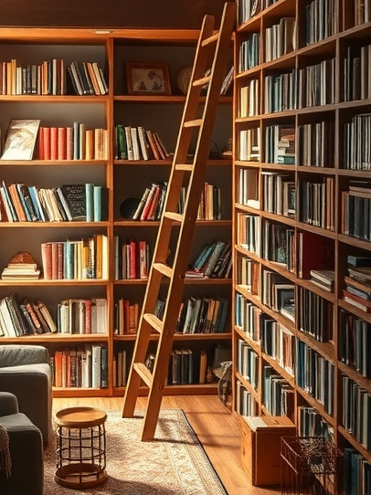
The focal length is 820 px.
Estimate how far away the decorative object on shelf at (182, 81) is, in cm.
562.1
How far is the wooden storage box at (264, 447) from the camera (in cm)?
392.4
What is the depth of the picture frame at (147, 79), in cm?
568.4
